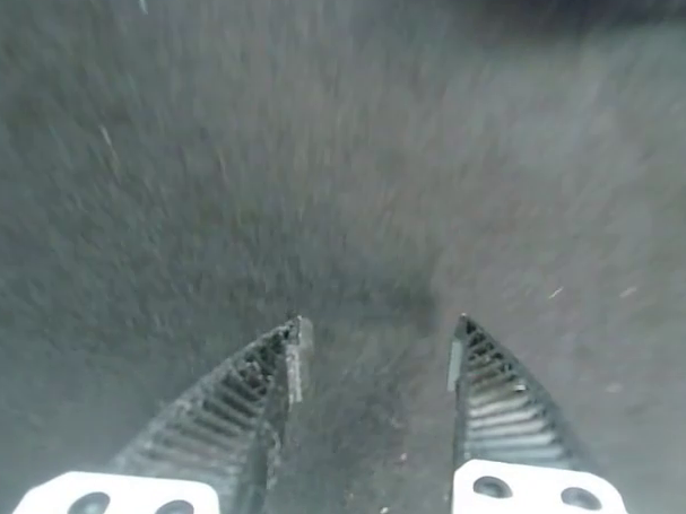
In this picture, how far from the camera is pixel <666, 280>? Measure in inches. I'd estimate 5.9 in.
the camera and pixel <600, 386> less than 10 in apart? Yes.
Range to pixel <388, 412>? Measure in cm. The camera is 14.6 cm from pixel <388, 412>.
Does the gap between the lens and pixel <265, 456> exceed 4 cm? Yes.
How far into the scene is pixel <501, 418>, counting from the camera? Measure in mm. That's 93 mm.
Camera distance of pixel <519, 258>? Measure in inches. Approximately 5.8 in.
